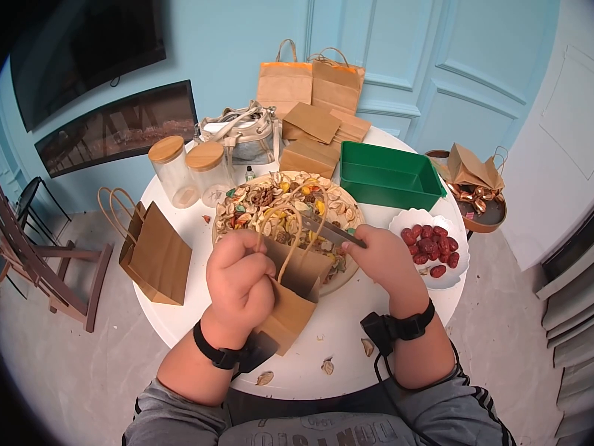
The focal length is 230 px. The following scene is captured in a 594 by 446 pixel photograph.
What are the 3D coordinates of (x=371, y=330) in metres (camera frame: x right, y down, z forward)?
(0.102, 0.154, 0.286)

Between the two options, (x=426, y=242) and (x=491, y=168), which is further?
(x=491, y=168)

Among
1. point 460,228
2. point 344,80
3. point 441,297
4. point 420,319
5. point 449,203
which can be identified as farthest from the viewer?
point 344,80

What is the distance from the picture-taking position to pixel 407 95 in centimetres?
71.4

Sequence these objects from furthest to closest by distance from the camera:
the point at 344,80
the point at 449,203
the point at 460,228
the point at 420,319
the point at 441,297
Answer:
the point at 344,80 > the point at 449,203 > the point at 460,228 > the point at 441,297 > the point at 420,319

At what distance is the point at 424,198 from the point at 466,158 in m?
0.442

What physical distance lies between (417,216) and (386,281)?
234 mm

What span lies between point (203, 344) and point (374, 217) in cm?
41.5

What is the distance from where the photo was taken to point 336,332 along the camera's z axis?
1.127ft

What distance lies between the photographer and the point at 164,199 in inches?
20.31

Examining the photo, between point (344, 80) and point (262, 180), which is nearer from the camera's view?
point (262, 180)

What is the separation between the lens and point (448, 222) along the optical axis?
1.382ft

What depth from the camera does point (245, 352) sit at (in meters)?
0.259

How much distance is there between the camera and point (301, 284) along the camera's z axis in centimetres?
28.8

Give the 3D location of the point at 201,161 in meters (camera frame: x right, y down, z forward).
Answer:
(-0.193, -0.120, 0.418)

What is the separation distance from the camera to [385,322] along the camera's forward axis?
0.943 feet

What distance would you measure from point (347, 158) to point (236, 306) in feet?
1.628

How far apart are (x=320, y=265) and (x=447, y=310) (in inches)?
11.81

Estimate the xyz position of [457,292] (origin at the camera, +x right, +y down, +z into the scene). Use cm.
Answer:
(32.8, 14.9, 37.1)

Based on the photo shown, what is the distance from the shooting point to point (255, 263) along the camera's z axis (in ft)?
0.672

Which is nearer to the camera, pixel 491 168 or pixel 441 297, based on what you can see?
pixel 441 297

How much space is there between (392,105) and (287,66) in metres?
0.436

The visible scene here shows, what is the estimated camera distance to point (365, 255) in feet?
1.006
